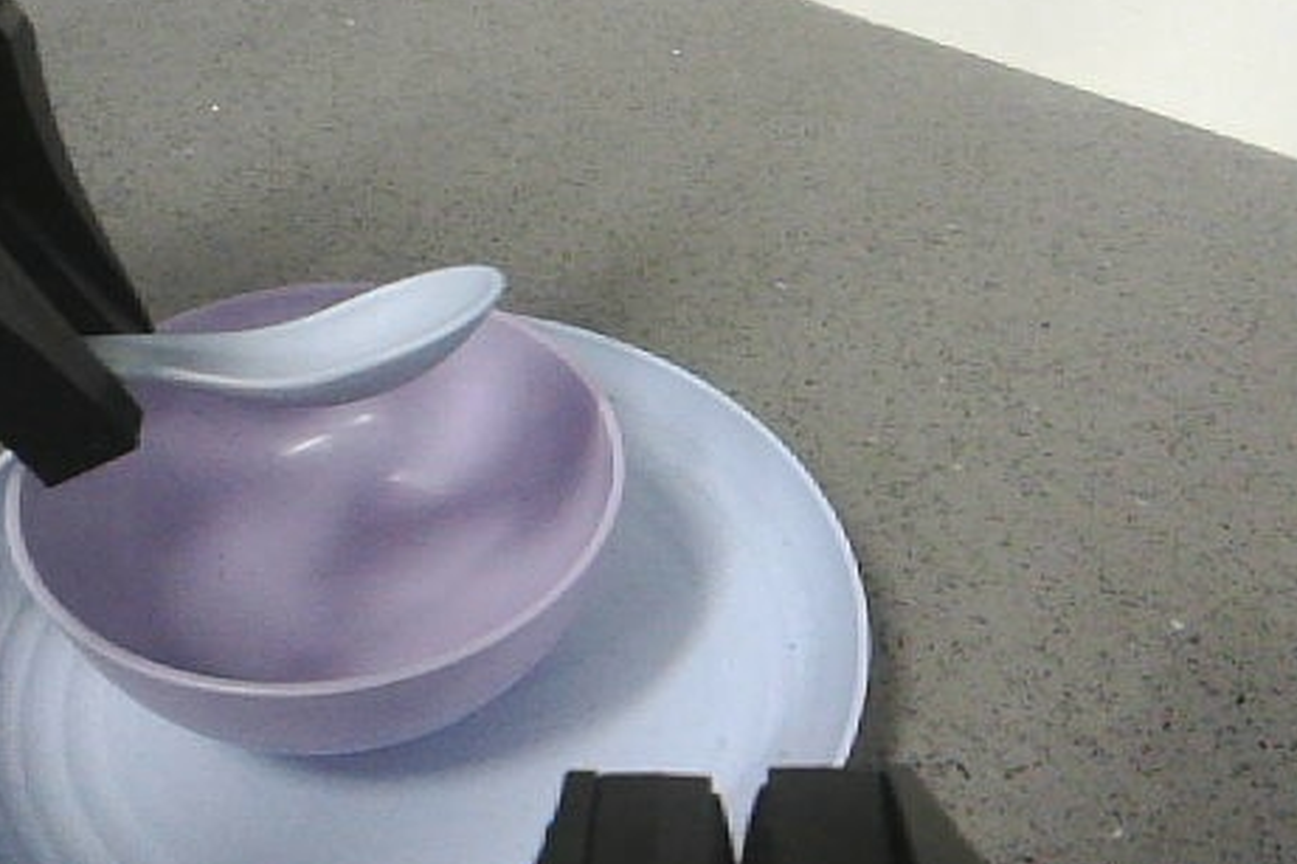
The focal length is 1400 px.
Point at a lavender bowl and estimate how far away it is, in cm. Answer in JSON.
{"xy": [322, 575], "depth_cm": 35.6}
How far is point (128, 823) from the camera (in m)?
0.305
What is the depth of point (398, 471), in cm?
37.8
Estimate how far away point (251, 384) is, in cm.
31.7
